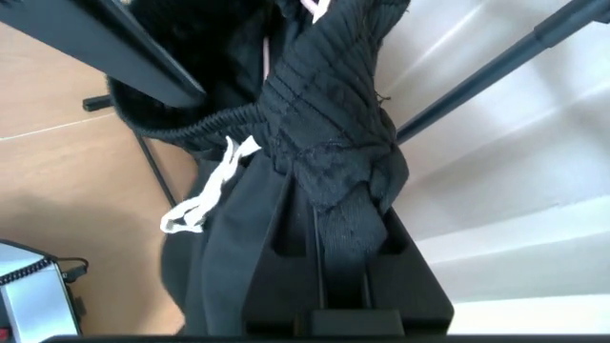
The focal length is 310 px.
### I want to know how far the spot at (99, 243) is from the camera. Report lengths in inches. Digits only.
39.6

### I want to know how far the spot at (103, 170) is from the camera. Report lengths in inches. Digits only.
43.5

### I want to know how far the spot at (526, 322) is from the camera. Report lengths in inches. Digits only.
23.0

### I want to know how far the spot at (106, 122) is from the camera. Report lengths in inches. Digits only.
46.5

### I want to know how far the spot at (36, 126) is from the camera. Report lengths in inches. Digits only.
41.6

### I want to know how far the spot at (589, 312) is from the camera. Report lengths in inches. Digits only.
19.3

